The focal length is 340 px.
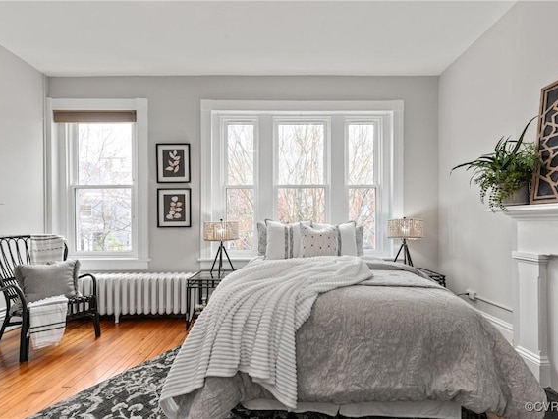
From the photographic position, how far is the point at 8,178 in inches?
136

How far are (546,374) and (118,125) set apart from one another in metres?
4.66

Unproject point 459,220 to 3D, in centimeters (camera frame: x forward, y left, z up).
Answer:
(369, -191, -12)

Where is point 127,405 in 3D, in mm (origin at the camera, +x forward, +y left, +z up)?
(2064, 918, -1185)

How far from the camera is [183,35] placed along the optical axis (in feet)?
10.4

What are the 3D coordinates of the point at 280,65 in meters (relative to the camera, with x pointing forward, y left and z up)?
(3.84, -0.01, 1.60)

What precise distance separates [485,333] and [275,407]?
1.18 metres

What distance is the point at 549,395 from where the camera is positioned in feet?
7.25

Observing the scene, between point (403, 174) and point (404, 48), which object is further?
point (403, 174)

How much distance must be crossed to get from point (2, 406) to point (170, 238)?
87.1 inches

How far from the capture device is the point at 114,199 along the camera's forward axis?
417cm

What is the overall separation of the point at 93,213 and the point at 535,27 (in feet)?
15.2

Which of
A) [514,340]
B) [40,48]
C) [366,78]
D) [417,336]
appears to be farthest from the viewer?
[366,78]

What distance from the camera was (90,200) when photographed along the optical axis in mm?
4165

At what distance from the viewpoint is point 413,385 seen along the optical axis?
1760 millimetres

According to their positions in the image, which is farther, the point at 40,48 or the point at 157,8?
the point at 40,48

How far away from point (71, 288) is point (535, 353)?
12.3 feet

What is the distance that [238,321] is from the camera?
184cm

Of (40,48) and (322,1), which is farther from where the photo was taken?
(40,48)

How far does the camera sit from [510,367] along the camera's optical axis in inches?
70.4

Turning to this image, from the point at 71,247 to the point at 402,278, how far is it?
12.4 feet

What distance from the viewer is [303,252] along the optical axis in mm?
3416

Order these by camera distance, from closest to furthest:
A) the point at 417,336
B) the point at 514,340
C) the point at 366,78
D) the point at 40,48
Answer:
1. the point at 417,336
2. the point at 514,340
3. the point at 40,48
4. the point at 366,78
